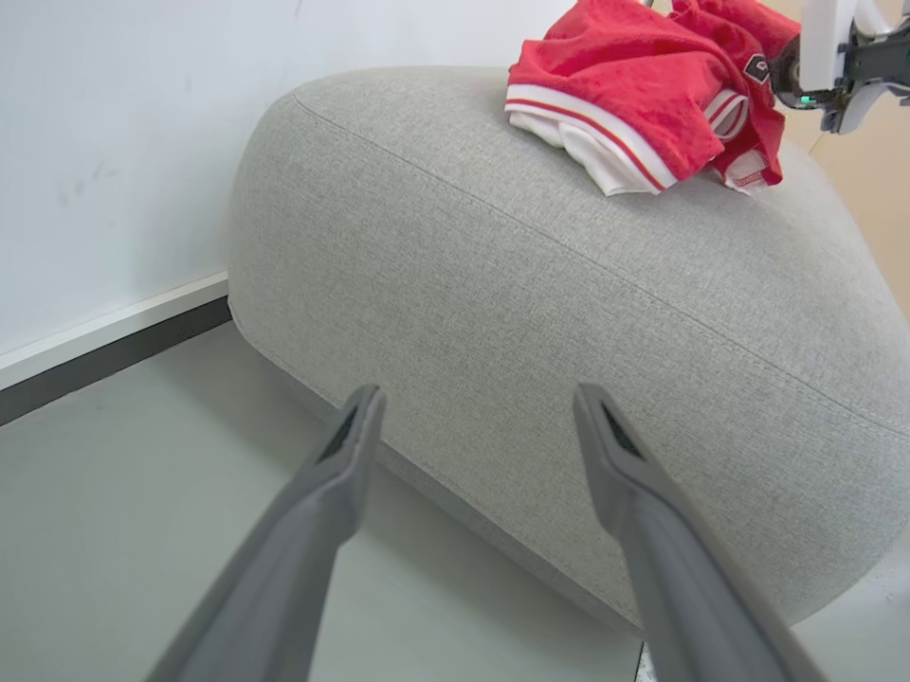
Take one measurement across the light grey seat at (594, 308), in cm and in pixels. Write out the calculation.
Actual size ≈ 49.1 cm
Endpoints: (297, 90), (898, 532)
Apparent size = √((898 - 297)² + (532 - 90)²) = 746 px
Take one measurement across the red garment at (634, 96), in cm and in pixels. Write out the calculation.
Actual size ≈ 17.7 cm
Endpoints: (509, 96), (773, 96)
Apparent size = 773 - 509 = 264 px
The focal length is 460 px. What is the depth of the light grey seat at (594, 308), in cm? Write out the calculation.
Depth = focal length · actual size / apparent size = 460 · 49.1 / 746 = 30.3 cm
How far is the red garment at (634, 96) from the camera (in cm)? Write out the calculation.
Depth = focal length · actual size / apparent size = 460 · 17.7 / 264 = 30.8 cm
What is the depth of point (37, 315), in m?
0.39
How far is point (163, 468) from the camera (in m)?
0.43
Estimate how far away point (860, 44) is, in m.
0.27
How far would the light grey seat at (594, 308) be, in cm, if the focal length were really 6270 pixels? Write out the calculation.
Depth = focal length · actual size / apparent size = 6270 · 49.1 / 746 = 412.7 cm
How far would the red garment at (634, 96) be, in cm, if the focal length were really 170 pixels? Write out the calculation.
Depth = focal length · actual size / apparent size = 170 · 17.7 / 264 = 11.4 cm
